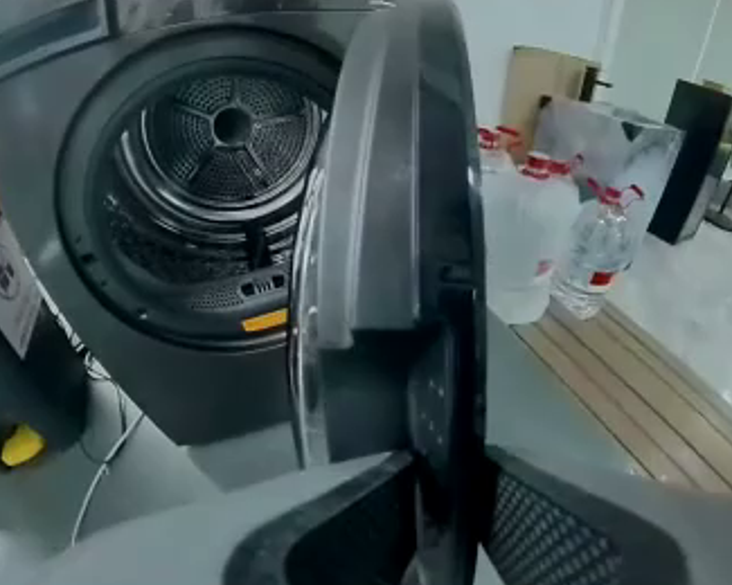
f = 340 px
Camera-to-point at [248, 21] range (inches)? Return JSON. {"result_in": 11.9}
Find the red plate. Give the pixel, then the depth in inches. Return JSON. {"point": null, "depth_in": null}
Tell me whether the point at [627, 138] is closer to the camera than the point at [688, 239]. Return JSON. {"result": true}
Does this frame include the drum? Return JSON. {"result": true}
